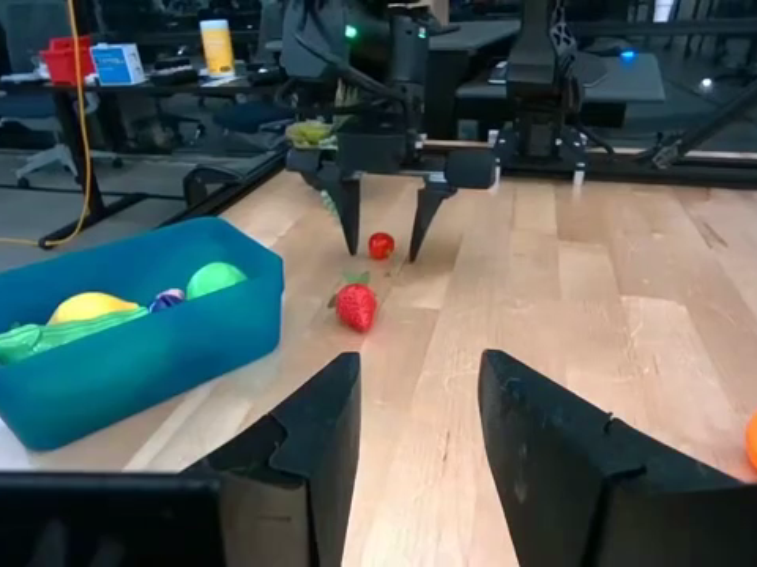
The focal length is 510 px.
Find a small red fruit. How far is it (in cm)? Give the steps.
Pixel: (355, 298)
Endpoints: (356, 284), (356, 329)
Apparent span = 329 - 284 = 45 px
Real span ≈ 3.4 cm
Depth = focal length × real span / apparent span = 510 × 3.4 / 45 = 38.5 cm
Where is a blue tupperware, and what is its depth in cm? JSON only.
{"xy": [93, 380], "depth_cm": 28.7}
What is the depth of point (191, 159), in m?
3.625
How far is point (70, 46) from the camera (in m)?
2.183
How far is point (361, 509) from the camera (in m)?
0.248
